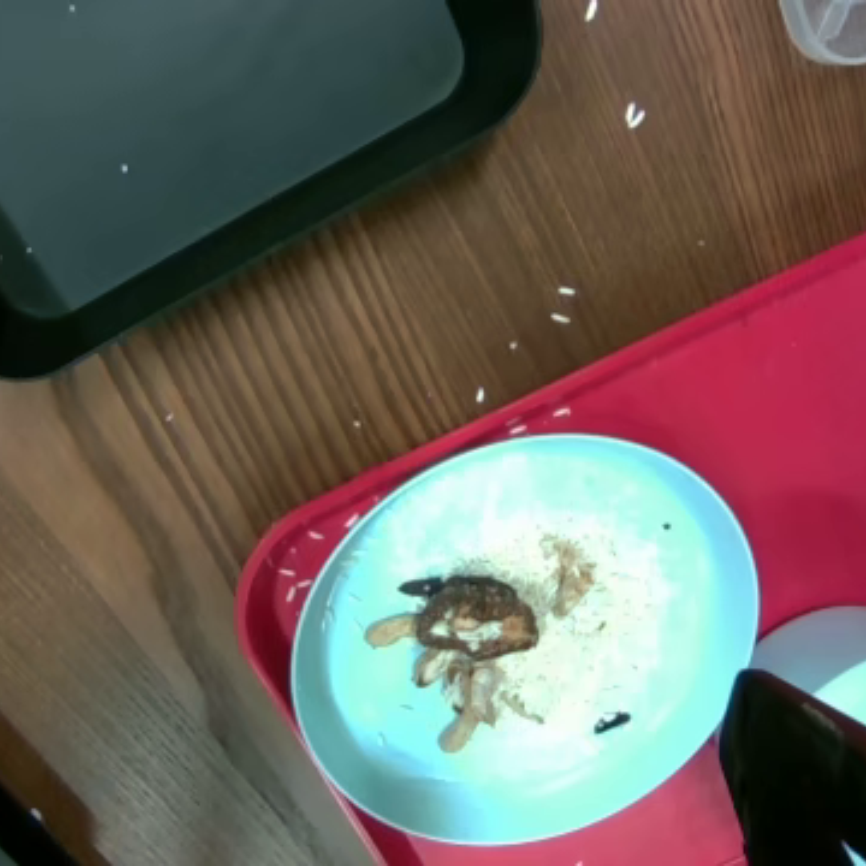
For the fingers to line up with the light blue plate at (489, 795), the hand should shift 5.9cm right.
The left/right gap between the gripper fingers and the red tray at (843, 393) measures 19.2cm right.
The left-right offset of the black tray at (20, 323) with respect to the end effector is 10.6cm left.
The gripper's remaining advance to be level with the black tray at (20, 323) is 16.8cm.
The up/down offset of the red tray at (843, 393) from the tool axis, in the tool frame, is 4.6cm down.
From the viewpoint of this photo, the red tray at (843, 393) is 30.3cm away.
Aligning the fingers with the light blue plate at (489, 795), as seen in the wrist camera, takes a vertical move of 21.3cm down.
